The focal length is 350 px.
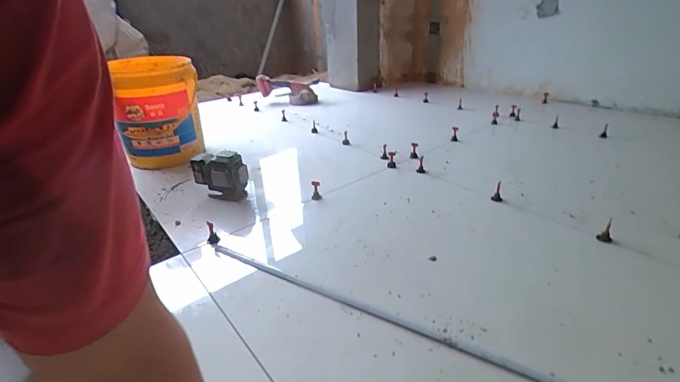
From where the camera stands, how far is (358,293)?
27.46 inches

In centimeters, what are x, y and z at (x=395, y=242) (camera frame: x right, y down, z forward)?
(13.3, 12.3, 83.9)

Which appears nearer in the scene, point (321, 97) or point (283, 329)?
point (283, 329)

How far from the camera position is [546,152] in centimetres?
137.5

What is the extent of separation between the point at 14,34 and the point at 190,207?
0.931 meters

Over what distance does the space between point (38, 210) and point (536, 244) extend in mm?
853

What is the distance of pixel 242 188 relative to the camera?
3.479 feet

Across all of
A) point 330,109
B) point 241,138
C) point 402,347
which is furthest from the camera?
point 330,109

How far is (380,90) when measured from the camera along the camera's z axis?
87.22 inches

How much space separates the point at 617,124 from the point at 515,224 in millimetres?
890

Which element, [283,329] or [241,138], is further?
[241,138]

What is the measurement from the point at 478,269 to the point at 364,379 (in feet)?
1.118

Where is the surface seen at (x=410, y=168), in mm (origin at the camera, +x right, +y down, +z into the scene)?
(238, -76, 1196)

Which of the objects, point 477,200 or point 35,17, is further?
point 477,200

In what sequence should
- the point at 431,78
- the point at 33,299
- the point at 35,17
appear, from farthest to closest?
the point at 431,78, the point at 33,299, the point at 35,17

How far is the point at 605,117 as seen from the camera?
1423mm

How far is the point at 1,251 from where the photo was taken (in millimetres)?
179

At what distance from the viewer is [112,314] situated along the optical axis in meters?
0.214

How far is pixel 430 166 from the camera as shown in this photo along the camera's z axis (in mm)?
1338

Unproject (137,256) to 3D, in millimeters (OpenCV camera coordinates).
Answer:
(-134, 44, 234)

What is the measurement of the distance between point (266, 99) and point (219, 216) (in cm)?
130.0

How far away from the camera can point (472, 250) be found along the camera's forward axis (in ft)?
2.568

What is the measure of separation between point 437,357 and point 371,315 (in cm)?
13.3
